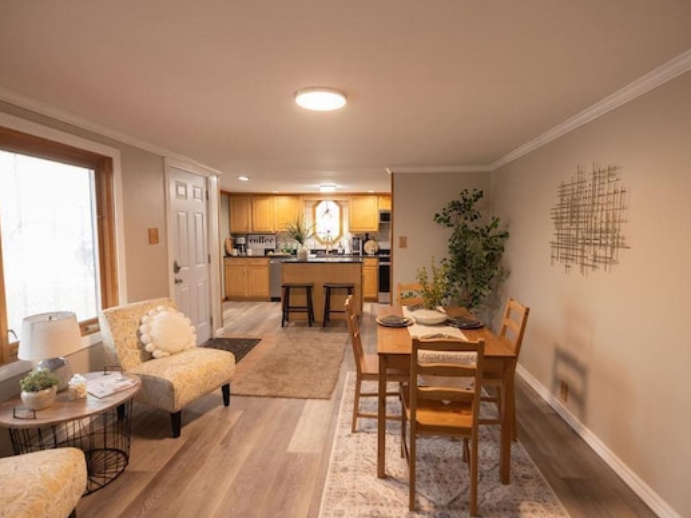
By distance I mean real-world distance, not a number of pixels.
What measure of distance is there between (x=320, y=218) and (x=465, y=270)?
4.21 meters

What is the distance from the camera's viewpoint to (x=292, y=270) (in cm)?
579

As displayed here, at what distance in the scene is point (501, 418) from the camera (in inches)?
80.2

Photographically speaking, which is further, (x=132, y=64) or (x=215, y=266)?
(x=215, y=266)

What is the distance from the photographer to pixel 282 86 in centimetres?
205

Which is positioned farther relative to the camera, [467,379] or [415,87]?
[467,379]

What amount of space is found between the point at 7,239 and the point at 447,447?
9.98 feet

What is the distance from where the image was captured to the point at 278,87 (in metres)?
2.07

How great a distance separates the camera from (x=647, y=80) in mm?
1847

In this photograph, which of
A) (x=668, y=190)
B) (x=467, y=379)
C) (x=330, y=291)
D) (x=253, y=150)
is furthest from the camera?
(x=330, y=291)

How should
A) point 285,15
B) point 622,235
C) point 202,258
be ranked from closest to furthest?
1. point 285,15
2. point 622,235
3. point 202,258

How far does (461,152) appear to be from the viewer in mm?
3802

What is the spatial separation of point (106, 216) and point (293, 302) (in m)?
3.13

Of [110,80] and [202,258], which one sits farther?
[202,258]

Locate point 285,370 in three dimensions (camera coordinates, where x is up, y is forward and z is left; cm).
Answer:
(-114, 385, 61)

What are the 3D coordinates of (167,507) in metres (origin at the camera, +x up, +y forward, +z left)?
(-1.28, 1.96, 0.91)

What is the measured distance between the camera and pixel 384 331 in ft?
8.11

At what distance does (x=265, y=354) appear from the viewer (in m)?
4.35

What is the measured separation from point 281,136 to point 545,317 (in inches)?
106

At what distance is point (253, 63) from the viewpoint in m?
1.78

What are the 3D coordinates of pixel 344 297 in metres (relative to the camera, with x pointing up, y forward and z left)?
(-0.59, 5.77, 0.01)

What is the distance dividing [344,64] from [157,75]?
3.15 ft

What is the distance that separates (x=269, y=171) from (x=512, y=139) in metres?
3.09
